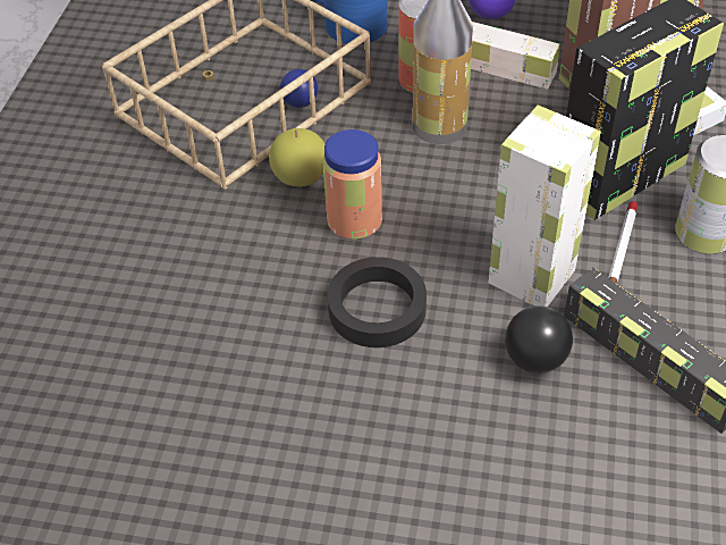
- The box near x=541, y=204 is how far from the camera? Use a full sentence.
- The distance from the camera to the box near x=541, y=204 is 101.9 cm.
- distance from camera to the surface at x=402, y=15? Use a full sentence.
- The distance between the lens and the surface at x=402, y=15 is 128.3 cm.
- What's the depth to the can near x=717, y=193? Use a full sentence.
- Along the camera's viewing axis, the can near x=717, y=193 is 109.8 cm out.
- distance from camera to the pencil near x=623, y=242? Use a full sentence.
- The camera sees the pencil near x=623, y=242 at a depth of 117.1 cm.
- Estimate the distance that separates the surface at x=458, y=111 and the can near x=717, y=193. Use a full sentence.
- The direct distance between the surface at x=458, y=111 and the can near x=717, y=193 works out to 32.4 cm.
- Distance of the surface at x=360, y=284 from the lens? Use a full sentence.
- From where the picture was taken, the surface at x=360, y=284 is about 115.3 cm away.
